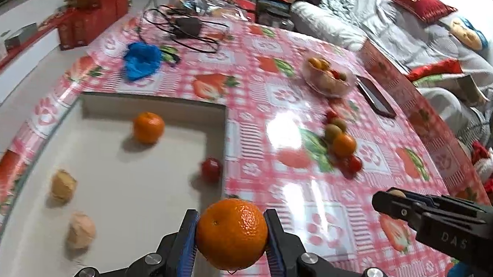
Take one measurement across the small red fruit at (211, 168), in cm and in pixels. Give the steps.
Actual span ~ 2.9 cm
Edges: (211, 157), (211, 185)
Apparent span = 185 - 157 = 28 px
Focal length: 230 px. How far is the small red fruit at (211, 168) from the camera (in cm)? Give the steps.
Distance = focal length * actual span / apparent span = 230 * 2.9 / 28 = 23.8 cm
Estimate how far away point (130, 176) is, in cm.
21.9
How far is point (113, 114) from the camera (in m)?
0.269
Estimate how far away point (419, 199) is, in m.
0.149
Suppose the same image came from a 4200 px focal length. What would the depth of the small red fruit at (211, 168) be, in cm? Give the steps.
Distance = focal length * actual span / apparent span = 4200 * 2.9 / 28 = 435.0 cm
